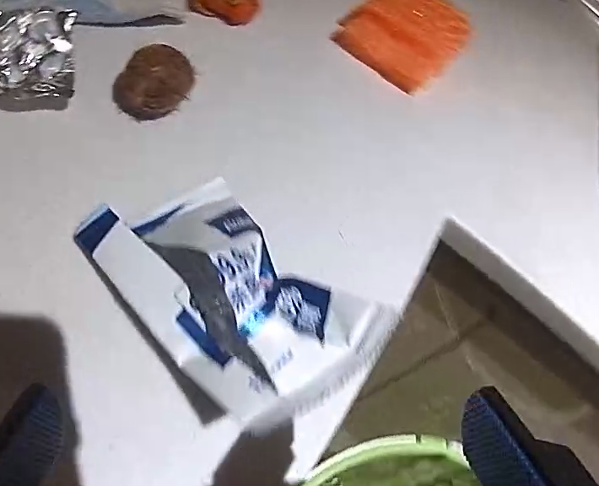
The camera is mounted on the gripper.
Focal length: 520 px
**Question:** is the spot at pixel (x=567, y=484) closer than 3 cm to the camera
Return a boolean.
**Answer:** false

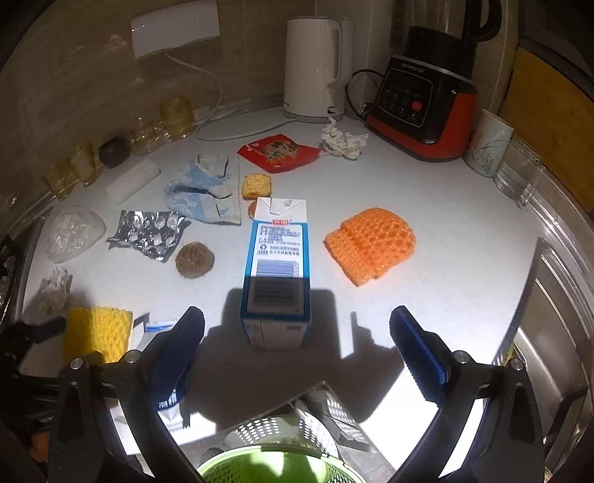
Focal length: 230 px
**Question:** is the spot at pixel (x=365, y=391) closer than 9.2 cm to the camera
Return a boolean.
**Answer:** false

